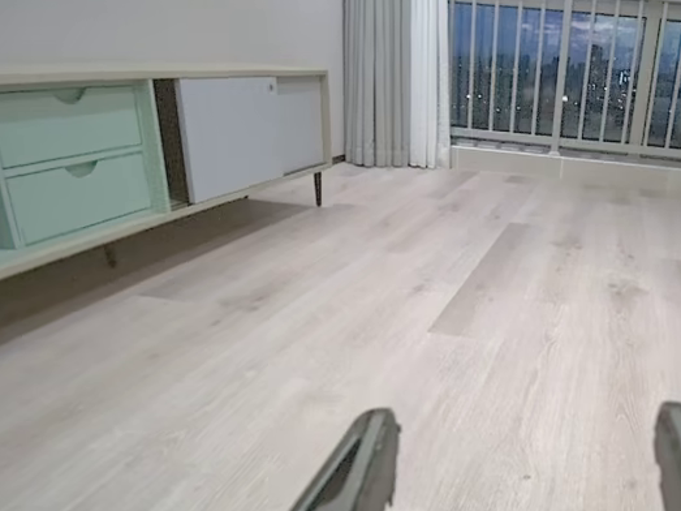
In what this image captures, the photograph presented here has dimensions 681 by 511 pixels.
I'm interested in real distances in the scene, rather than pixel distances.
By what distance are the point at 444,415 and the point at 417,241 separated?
1261mm

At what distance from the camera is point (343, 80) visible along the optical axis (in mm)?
3816

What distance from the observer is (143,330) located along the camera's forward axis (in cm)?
164.5

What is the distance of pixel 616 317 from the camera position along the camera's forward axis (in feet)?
5.38

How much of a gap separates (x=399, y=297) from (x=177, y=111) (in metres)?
0.77

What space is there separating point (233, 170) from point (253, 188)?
0.447 ft

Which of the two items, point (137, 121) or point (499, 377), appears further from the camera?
point (137, 121)

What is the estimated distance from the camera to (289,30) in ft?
10.60

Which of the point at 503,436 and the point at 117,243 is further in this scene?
the point at 117,243

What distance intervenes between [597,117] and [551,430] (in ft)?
10.63

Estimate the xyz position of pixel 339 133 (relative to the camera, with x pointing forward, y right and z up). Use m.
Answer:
(3.843, 0.013, 0.669)

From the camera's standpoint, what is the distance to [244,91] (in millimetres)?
2226

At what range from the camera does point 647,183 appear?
3559 mm

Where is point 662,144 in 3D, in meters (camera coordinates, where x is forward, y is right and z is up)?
(3.779, 1.965, 0.715)

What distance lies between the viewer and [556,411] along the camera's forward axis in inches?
46.45

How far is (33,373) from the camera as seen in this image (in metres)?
1.44

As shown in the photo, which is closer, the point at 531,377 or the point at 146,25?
the point at 531,377

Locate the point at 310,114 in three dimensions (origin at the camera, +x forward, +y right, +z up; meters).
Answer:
(2.613, -0.094, 0.521)

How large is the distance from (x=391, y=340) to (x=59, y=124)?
2.751 ft

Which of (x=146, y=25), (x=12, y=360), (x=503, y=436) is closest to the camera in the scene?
(x=503, y=436)

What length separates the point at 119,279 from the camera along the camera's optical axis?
199.5 centimetres

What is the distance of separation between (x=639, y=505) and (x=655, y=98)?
3459 mm

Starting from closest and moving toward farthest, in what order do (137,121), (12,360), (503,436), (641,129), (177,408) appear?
(503,436)
(177,408)
(12,360)
(137,121)
(641,129)
